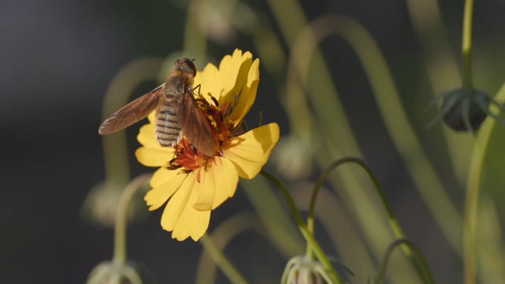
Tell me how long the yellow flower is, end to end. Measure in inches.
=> 1
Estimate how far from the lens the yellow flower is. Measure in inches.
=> 8
